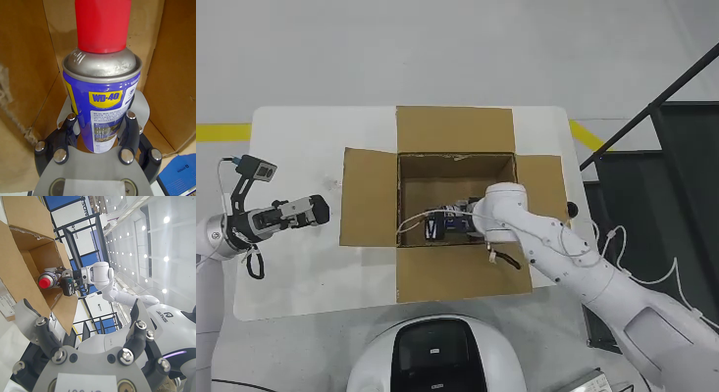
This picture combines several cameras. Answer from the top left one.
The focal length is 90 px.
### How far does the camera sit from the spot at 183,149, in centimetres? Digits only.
16.5

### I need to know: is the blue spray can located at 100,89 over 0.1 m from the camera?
Nope

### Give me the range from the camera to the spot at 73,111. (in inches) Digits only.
3.8

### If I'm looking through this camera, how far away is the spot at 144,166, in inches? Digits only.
2.5

